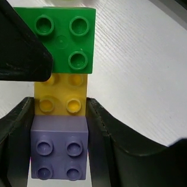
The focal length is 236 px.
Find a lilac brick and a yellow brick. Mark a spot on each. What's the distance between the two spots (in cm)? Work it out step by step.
Lilac brick: at (58, 149), depth ≈ 12.6 cm
Yellow brick: at (60, 96), depth ≈ 13.7 cm
Gap in the image plane ≈ 2.7 cm
Depth gap = 13.7 − 12.6 = 1.1 cm
Straight-line distance = √(gap in the image plane² + depth gap²) = √(2.7² + 1.1²) = 2.9 cm
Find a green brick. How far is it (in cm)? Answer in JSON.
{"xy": [67, 38], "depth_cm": 11.4}
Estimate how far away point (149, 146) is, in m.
0.07
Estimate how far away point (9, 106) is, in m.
0.29
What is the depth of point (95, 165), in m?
0.10
